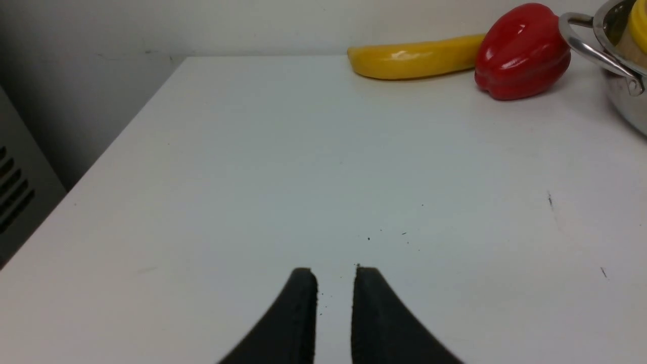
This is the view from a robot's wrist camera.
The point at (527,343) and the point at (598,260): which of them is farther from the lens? The point at (598,260).
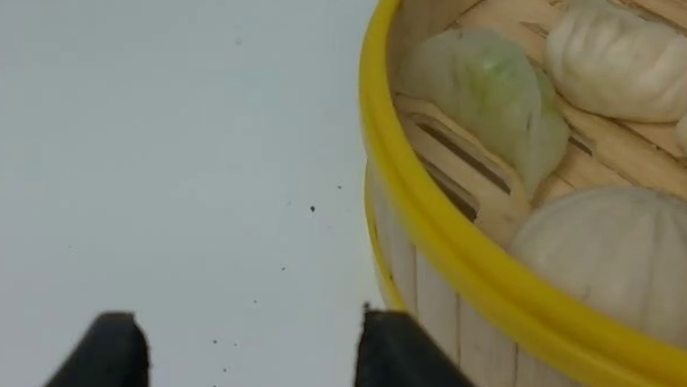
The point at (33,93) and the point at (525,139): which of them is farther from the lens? The point at (33,93).
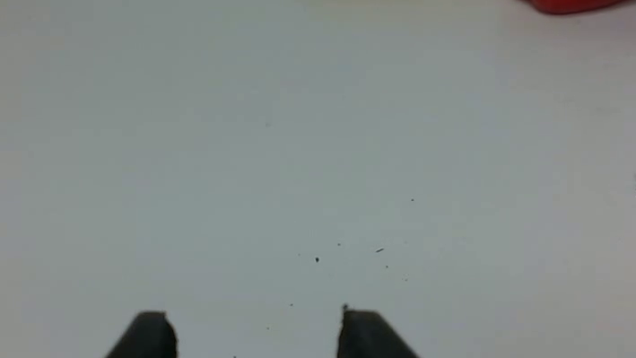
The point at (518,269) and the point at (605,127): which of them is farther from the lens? The point at (605,127).
